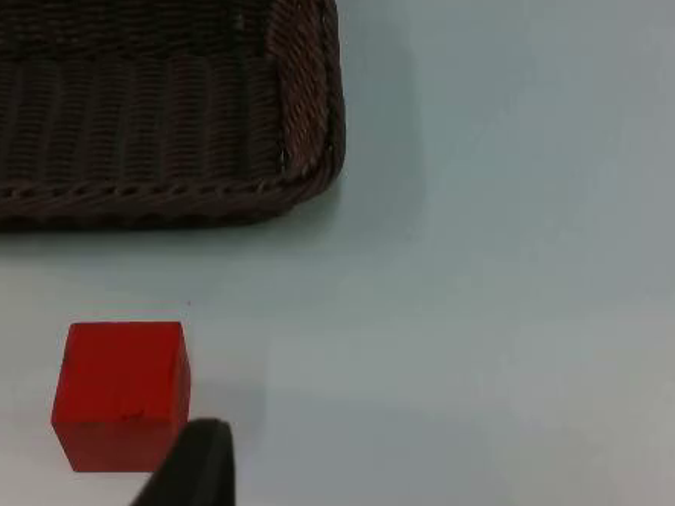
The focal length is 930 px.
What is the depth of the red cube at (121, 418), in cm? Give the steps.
True span ≈ 6.5 cm
Edge pixels: (121, 323), (121, 471)
Apparent span = 471 - 323 = 148 px
Depth = focal length * true span / apparent span = 930 * 6.5 / 148 = 40.8 cm
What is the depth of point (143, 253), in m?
0.489
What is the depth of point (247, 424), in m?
0.423
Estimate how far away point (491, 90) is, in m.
0.556
